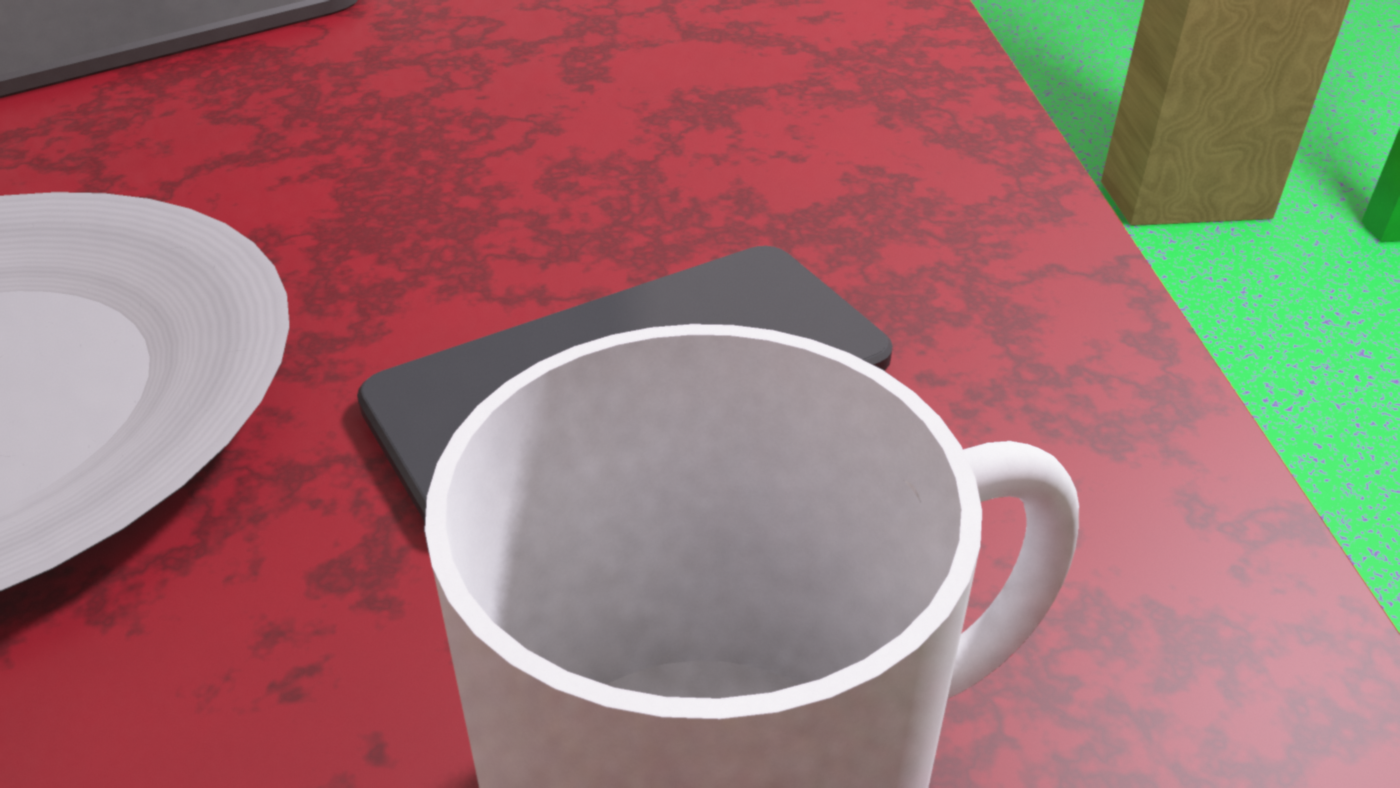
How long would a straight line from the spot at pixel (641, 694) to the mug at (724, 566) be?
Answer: 101 millimetres.
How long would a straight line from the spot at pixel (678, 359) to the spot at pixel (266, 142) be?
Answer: 328 millimetres.
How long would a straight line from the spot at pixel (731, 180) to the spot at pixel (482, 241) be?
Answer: 100 millimetres.
